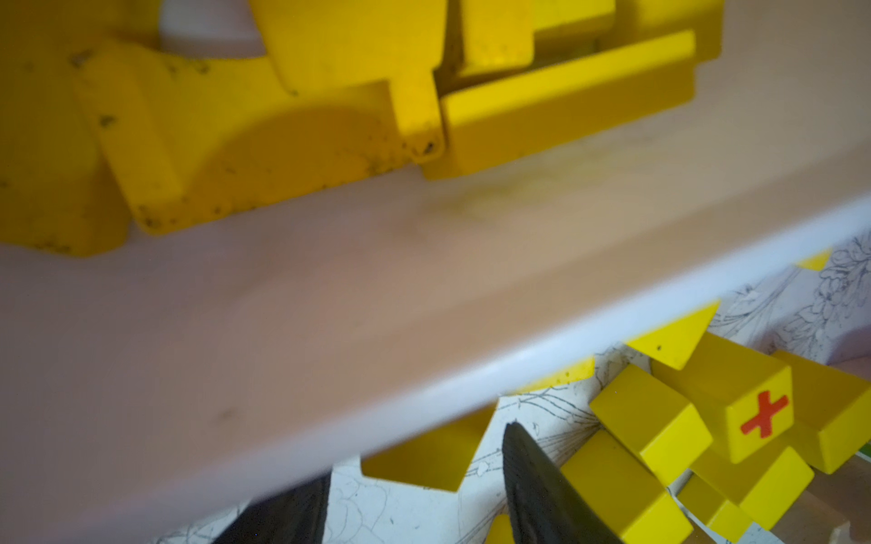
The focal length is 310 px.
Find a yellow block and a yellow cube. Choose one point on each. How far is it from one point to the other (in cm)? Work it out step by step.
Yellow block: pixel (736, 382), depth ≈ 10.6 cm
Yellow cube: pixel (648, 416), depth ≈ 10.9 cm
Offset across the image ≈ 3.1 cm
Depth offset = 10.9 − 10.6 = 0.3 cm
Total distance = √(offset across the image² + depth offset²) = √(3.1² + 0.3²) = 3.1 cm
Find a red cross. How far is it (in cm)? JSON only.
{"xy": [769, 409], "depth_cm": 10.7}
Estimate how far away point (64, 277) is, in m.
0.067
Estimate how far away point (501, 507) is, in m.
0.129
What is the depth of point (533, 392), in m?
0.119
